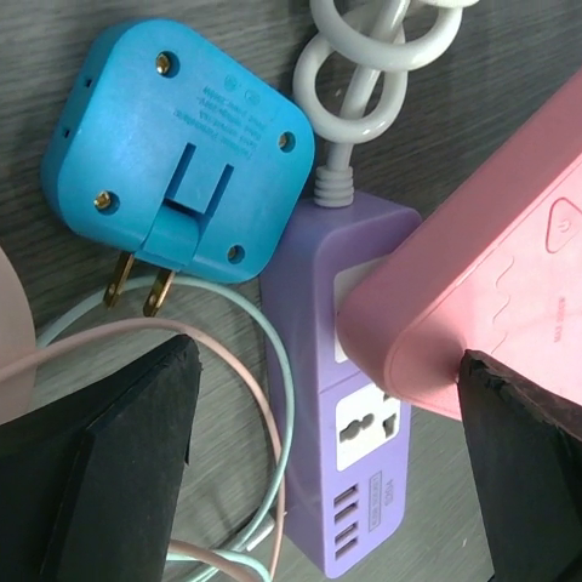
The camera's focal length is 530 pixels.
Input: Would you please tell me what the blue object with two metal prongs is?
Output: It is a plug adapter.
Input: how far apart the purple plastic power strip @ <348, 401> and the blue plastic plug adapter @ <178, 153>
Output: Approx. 0.103 m
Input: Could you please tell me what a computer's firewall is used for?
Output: Blocking unwanted network traffic
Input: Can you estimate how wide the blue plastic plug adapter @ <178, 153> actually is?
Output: Approx. 0.064 m
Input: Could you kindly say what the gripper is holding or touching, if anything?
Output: Possibly touching the pink plastic object
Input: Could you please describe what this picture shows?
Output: A gripper's dark fingers reach over a grey wood-grain surface with electrical items on it, including a blue plug adapter, a purple power strip, a pink plastic object and some thin cables.
